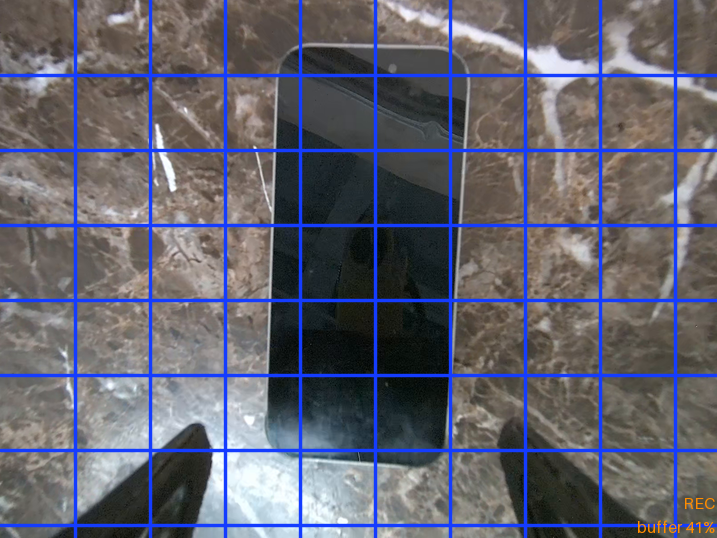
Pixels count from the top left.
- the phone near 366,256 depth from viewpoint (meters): 0.119
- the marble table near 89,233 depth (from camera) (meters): 0.123
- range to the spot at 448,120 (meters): 0.110
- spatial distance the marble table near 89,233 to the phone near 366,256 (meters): 0.115
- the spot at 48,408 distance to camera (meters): 0.126
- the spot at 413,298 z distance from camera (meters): 0.116
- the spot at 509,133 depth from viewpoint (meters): 0.118
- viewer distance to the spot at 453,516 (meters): 0.123
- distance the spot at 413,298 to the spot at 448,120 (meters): 0.063
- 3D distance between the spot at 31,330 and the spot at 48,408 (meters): 0.031
